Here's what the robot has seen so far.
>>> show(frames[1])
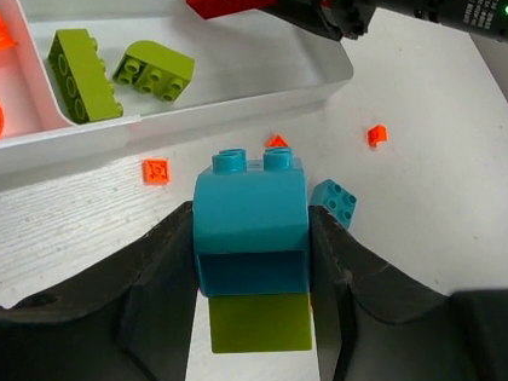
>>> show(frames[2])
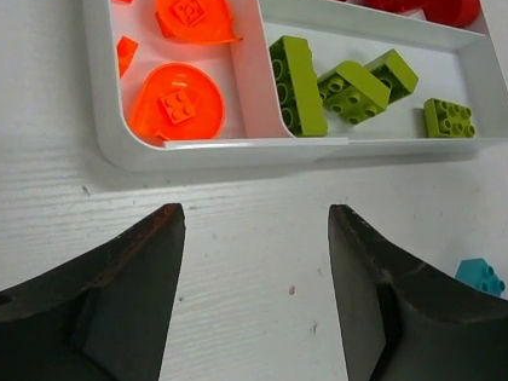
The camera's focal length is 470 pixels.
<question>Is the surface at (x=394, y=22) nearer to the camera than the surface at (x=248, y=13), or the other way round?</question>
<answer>The surface at (x=248, y=13)</answer>
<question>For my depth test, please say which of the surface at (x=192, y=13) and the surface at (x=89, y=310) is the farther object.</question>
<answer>The surface at (x=192, y=13)</answer>
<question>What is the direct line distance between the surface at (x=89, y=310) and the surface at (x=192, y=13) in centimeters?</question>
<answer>23cm</answer>
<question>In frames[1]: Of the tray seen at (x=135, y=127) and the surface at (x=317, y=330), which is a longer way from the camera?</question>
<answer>The tray seen at (x=135, y=127)</answer>
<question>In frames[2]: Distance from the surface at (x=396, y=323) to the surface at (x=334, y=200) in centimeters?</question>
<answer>25cm</answer>
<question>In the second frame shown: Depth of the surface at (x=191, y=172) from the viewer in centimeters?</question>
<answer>27cm</answer>
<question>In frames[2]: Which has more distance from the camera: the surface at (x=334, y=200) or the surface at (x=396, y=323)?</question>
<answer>The surface at (x=334, y=200)</answer>
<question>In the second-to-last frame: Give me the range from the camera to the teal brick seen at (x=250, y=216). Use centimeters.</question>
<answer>13cm</answer>
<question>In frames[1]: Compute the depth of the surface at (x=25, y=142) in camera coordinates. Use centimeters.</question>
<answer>26cm</answer>
